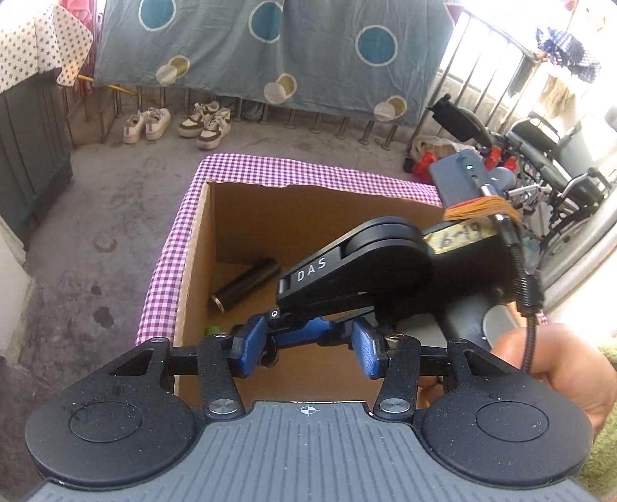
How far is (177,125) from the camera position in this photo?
4.072 ft

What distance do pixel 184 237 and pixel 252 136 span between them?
3.740 feet

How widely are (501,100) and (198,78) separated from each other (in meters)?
1.669

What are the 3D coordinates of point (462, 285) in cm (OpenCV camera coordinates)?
(8.4, 1.7, 14.4)

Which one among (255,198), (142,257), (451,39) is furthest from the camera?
(451,39)

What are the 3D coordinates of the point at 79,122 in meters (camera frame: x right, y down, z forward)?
(-1.196, -0.682, 1.024)

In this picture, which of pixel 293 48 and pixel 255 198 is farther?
pixel 293 48

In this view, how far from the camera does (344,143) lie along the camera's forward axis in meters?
1.460

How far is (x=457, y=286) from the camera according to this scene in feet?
0.474

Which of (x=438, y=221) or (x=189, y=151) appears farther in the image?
(x=189, y=151)

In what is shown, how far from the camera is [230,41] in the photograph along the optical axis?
100.4 centimetres

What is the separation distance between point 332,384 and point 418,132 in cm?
160.4

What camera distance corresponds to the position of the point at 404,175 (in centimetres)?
141.8

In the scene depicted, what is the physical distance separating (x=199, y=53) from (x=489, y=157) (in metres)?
1.494

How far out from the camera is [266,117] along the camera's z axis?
138.3 centimetres

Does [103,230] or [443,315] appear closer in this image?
[443,315]

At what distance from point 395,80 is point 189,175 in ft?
3.470

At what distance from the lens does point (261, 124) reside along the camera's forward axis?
4.556ft

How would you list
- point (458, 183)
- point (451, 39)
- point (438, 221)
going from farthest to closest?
point (451, 39) > point (438, 221) > point (458, 183)

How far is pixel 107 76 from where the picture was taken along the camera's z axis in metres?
0.982

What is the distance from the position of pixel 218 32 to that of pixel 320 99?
1.973ft

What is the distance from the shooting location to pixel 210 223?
0.784 feet

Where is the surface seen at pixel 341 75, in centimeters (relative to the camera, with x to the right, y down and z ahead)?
(14.7, -84.7, 118.3)
